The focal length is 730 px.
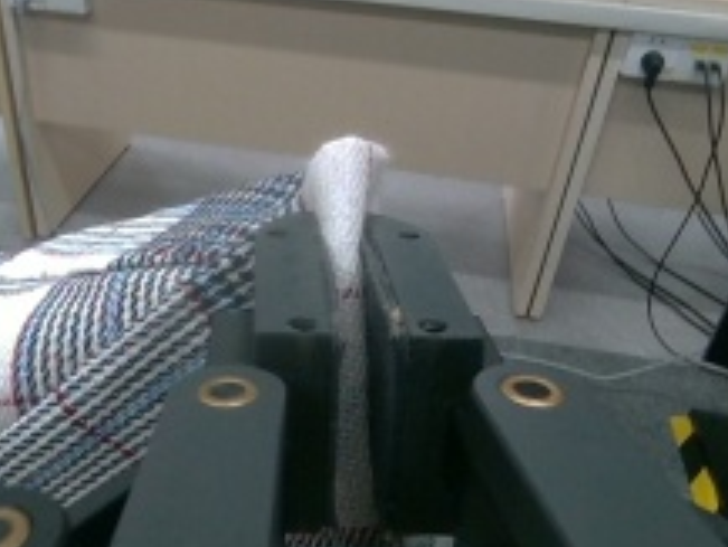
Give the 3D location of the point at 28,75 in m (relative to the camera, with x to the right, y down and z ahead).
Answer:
(-0.731, -0.431, 1.487)

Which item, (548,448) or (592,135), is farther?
(592,135)

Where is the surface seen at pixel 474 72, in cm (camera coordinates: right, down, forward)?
(20.5, -38.2, 139.5)

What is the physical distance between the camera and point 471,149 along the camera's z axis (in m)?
1.50

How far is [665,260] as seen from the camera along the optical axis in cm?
197.2

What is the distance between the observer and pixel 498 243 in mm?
1988

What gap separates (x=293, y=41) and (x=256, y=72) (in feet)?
0.33

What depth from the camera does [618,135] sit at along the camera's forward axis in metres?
1.44

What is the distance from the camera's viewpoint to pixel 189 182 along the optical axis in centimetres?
205.7

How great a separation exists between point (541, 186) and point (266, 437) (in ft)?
5.04

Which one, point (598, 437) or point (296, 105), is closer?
point (598, 437)

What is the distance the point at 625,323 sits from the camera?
5.747 feet

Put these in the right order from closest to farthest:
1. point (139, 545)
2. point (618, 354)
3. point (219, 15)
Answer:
point (139, 545) → point (219, 15) → point (618, 354)

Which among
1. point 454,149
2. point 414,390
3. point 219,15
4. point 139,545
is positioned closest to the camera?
point 139,545

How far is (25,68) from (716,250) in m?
1.77

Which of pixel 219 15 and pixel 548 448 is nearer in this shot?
pixel 548 448

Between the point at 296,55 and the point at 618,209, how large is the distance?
1.14 m

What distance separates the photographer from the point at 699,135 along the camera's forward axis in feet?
4.61

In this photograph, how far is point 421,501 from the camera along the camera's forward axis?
0.08m

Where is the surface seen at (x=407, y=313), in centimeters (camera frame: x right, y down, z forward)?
(0.4, 0.4, 8.0)

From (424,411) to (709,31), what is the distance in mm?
1400

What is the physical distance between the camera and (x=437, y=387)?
7.8cm

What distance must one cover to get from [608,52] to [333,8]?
0.50 m
